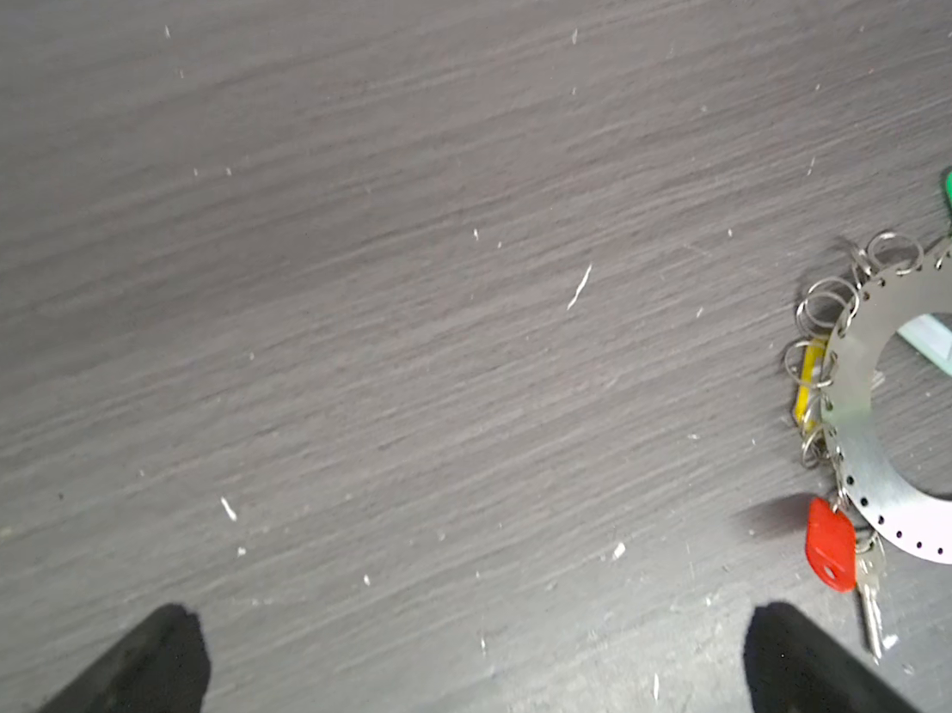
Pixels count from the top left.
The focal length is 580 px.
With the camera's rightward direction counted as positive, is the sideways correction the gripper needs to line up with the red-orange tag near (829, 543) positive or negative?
positive
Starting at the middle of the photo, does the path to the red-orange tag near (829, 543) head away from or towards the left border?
away from
